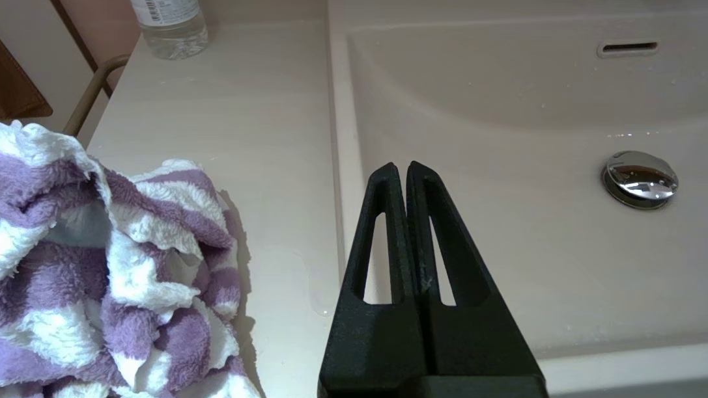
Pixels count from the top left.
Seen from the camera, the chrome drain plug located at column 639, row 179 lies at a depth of 40.1cm.
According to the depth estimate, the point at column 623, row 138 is 44.3cm from the camera.
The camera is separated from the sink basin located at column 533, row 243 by 36.6cm.
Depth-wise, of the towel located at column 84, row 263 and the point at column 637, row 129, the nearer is the towel located at column 84, row 263.
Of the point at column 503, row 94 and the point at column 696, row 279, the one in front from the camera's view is the point at column 696, row 279.
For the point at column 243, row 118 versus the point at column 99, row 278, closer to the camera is the point at column 99, row 278.
